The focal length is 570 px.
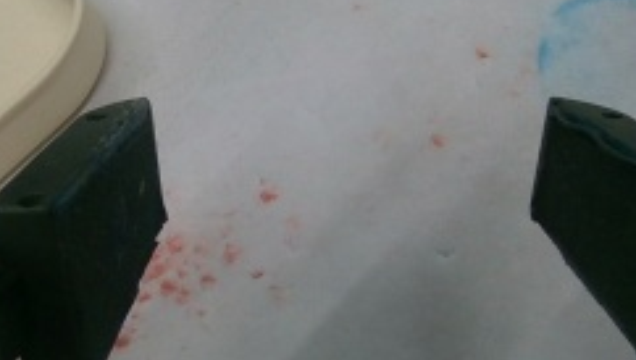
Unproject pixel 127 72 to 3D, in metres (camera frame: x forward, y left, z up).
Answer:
(0.183, 0.061, 0.035)

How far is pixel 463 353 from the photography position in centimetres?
12.1

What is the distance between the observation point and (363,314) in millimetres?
130

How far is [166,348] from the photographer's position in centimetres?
13.7

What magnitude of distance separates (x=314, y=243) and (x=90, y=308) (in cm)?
6.9

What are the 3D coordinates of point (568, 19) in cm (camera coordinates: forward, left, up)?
(15.2, -6.7, 4.3)

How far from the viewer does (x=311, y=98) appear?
6.32 inches

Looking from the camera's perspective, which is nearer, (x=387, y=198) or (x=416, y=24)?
(x=387, y=198)

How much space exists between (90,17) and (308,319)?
0.381 ft

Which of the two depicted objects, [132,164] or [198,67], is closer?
[132,164]

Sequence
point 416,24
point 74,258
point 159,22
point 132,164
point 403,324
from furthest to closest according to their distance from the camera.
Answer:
1. point 159,22
2. point 416,24
3. point 403,324
4. point 132,164
5. point 74,258

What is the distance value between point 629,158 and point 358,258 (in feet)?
0.225

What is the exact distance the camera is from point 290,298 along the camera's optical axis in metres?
0.136

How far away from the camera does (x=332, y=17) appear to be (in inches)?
6.78

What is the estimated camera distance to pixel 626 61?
14.2 cm

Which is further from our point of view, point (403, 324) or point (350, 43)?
point (350, 43)

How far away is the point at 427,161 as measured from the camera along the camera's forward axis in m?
0.143

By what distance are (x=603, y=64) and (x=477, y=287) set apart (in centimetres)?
6.7

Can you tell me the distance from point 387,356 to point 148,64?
0.117 m

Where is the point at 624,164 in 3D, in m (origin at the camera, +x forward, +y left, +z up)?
(0.082, -0.044, 0.002)

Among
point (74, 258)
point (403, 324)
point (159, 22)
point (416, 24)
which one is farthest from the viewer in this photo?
point (159, 22)

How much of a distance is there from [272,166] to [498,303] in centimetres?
6.7

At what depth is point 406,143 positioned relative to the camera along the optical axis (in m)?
0.147
